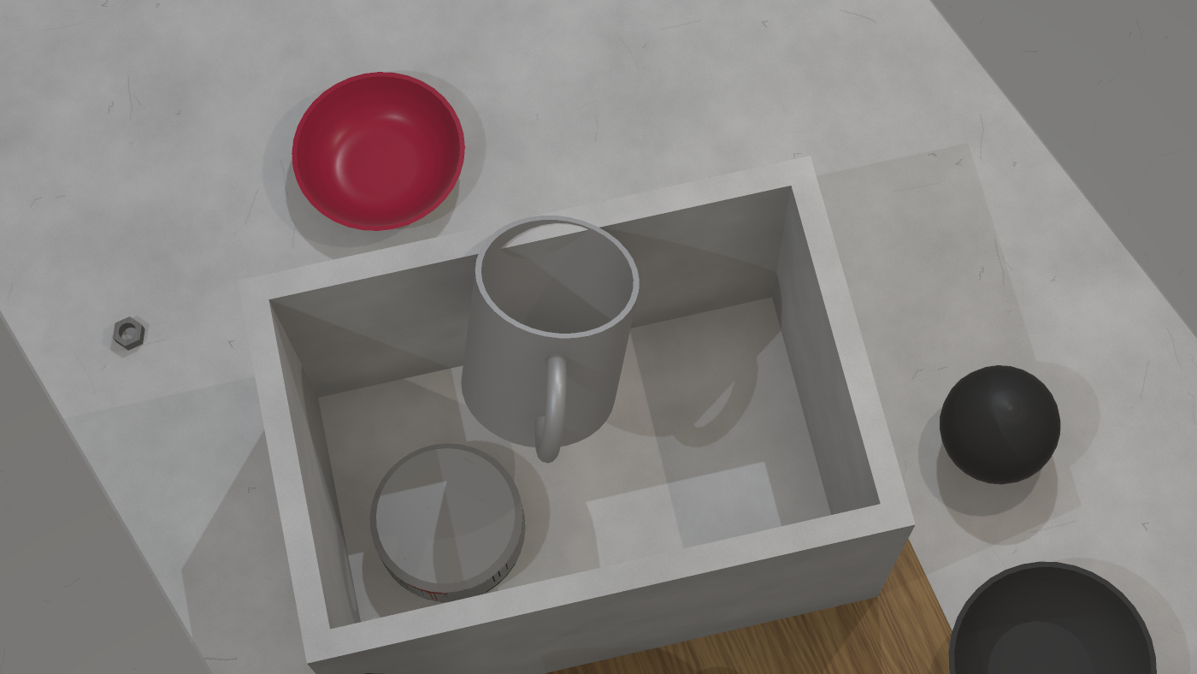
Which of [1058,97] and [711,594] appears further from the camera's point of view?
[1058,97]

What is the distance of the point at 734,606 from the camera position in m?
1.088

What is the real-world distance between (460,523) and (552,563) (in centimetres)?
6.2

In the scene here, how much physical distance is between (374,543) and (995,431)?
13.65 inches

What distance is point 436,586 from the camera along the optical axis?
1.128 meters

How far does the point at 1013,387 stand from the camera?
1.130 m

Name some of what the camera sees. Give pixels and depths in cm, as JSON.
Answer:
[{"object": "mug", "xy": [539, 365], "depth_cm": 101.5}, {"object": "nut", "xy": [125, 325], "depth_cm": 121.5}]

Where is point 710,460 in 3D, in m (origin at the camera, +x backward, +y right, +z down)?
(-1.183, 0.065, 0.071)

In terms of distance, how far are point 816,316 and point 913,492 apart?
0.163 m

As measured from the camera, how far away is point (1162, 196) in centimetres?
219.5

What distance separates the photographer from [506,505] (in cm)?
114.1

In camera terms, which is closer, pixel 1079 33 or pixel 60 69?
pixel 60 69

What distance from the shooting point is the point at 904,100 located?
1.258 m

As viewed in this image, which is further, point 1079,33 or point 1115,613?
point 1079,33

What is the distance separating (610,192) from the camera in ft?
4.076

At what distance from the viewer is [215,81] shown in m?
1.272

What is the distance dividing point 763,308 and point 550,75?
200mm

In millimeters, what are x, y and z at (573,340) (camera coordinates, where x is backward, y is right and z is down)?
(-1002, -12, 2)
